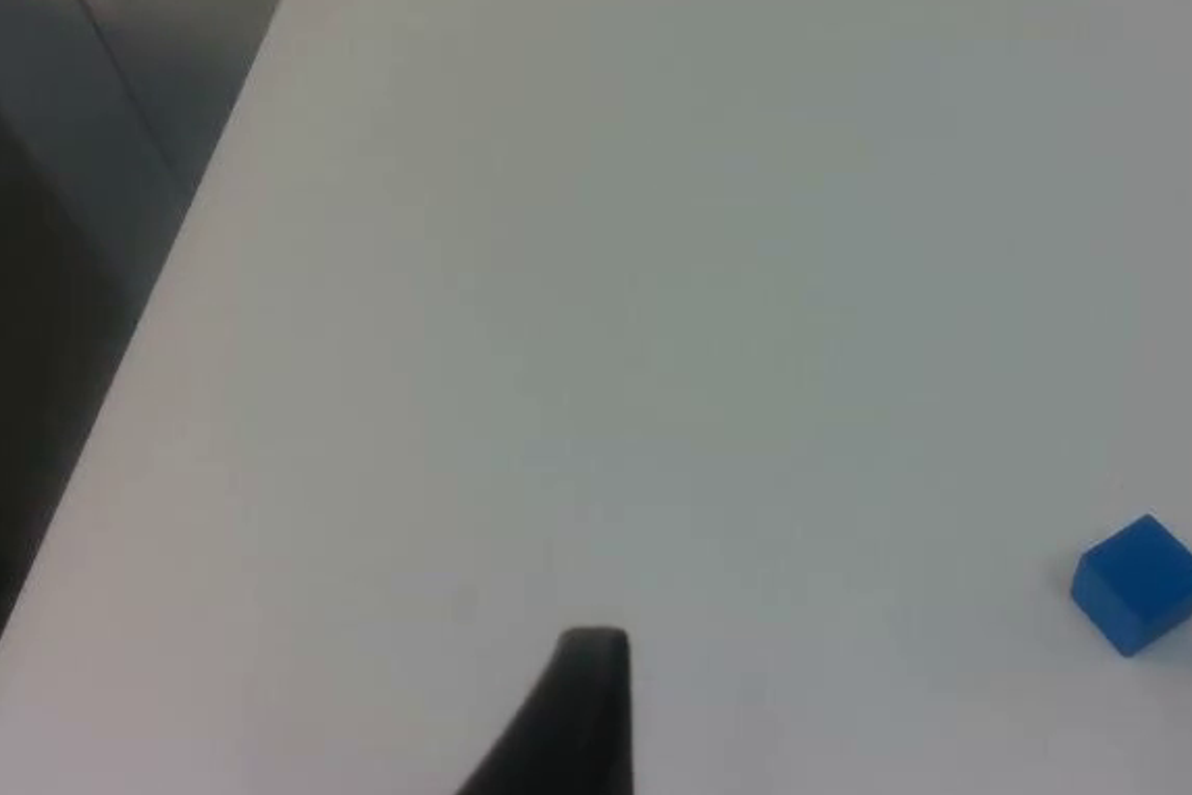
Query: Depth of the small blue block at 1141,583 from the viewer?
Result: 40.7 centimeters
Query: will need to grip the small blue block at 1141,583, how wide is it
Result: 3.7 centimeters
